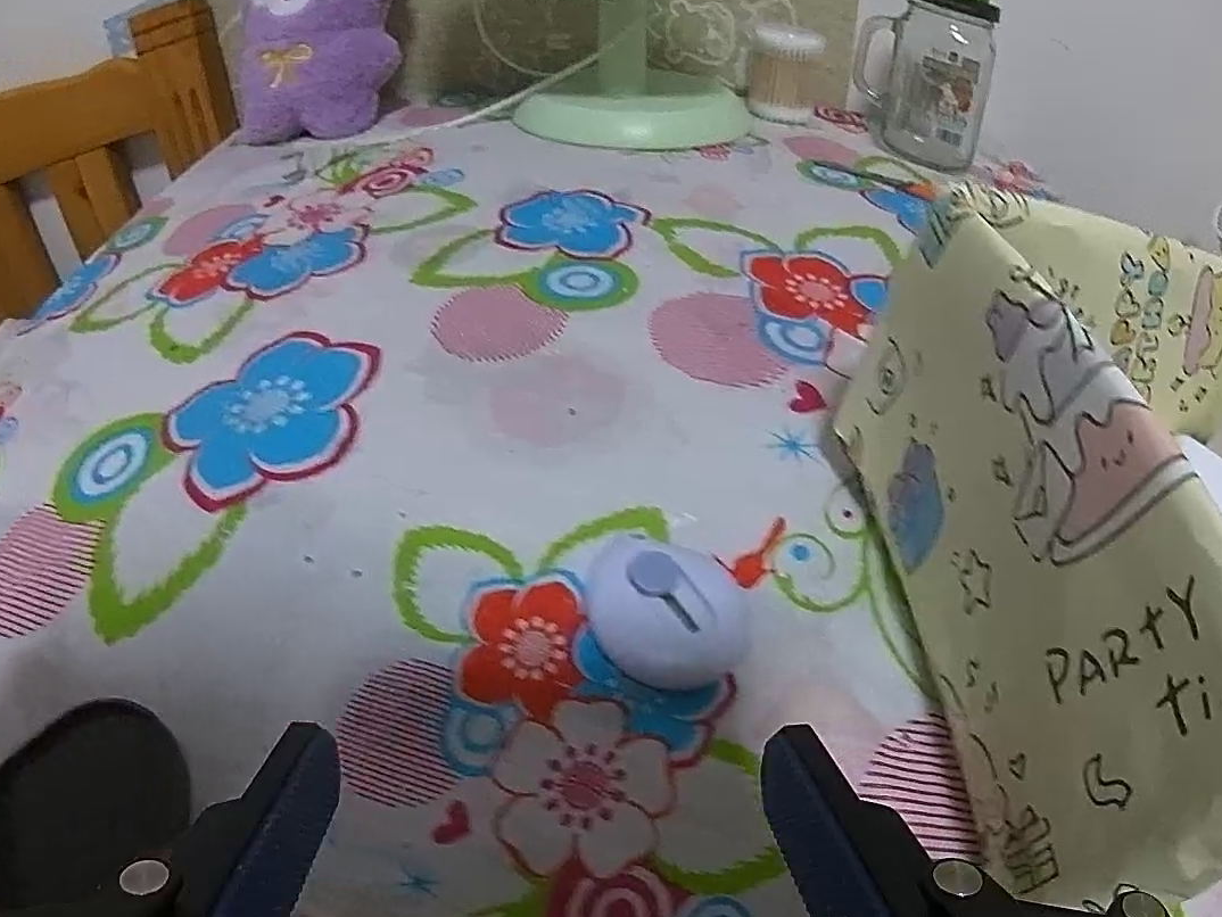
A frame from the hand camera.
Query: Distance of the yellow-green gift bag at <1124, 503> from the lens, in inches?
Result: It's 3.3 in away.
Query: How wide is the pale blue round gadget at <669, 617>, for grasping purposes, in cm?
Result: Approximately 4.1 cm.
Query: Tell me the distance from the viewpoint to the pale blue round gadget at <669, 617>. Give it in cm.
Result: Its depth is about 16.6 cm.
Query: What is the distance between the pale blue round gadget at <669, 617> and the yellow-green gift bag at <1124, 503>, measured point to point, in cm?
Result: Estimated: 10.7 cm.
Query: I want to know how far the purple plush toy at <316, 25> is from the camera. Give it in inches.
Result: Close to 15.1 in.
